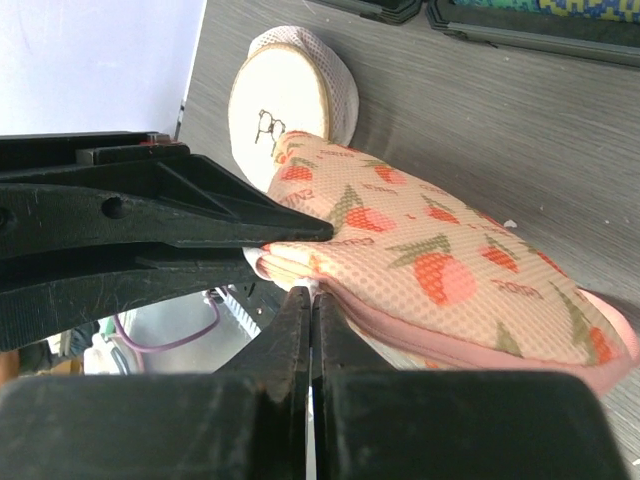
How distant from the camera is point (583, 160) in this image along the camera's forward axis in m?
0.31

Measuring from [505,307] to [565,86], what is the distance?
0.23 metres

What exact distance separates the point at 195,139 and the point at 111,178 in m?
0.60

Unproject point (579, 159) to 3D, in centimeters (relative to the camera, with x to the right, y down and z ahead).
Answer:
(18.7, -5.8, 30.9)

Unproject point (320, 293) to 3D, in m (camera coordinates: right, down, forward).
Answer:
(0.000, 0.017, 0.135)

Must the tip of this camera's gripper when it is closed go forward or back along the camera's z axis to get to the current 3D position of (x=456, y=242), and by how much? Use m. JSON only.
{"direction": "forward", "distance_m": 0.035}

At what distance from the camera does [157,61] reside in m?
0.77

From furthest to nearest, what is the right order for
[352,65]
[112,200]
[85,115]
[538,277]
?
[85,115] → [352,65] → [538,277] → [112,200]

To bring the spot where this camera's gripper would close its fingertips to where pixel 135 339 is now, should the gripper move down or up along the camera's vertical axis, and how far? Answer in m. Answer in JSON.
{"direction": "down", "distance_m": 0.200}

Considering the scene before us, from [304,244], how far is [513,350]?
0.08 meters

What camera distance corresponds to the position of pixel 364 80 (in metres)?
0.45

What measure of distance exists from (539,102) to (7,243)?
1.129ft

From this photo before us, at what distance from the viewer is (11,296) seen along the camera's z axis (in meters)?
0.14

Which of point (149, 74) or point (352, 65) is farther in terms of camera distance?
point (149, 74)

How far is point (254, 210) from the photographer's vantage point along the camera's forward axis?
16.8cm

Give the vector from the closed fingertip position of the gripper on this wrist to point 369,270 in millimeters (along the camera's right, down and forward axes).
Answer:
(20, -9, 6)

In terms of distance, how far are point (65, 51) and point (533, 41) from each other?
27.02 inches

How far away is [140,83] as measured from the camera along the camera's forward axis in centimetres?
76.8

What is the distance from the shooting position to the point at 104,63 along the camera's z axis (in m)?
0.72

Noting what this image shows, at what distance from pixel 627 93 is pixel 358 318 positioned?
0.27m

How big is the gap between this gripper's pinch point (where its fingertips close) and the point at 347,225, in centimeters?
3.8

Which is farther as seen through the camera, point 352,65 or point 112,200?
point 352,65

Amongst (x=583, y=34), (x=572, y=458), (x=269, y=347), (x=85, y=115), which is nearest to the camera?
(x=572, y=458)

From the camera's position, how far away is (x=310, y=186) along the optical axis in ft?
0.64

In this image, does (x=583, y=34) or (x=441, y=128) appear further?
(x=441, y=128)

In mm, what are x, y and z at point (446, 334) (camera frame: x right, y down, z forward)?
(43, 32, 146)

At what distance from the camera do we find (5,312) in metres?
0.14
